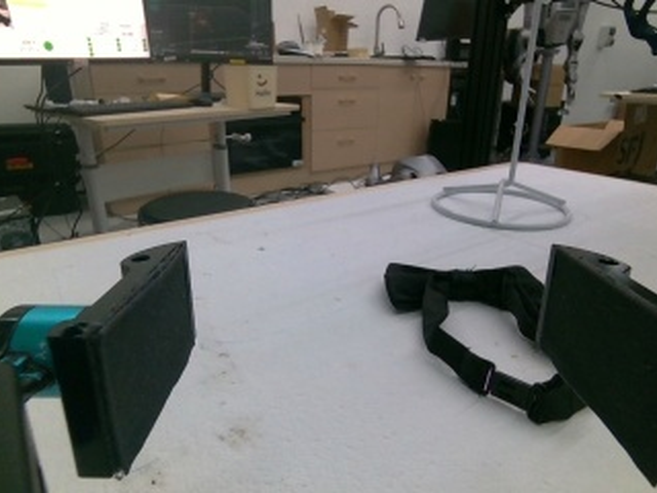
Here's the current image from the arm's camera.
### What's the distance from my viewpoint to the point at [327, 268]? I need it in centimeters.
approximately 33.0 cm

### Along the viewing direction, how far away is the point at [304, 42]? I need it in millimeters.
approximately 3011 mm

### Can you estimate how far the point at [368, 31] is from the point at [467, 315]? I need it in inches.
approximately 132.8 in

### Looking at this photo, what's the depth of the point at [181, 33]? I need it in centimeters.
approximately 172.8 cm

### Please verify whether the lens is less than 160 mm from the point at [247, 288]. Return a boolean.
false

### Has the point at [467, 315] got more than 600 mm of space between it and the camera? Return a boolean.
false

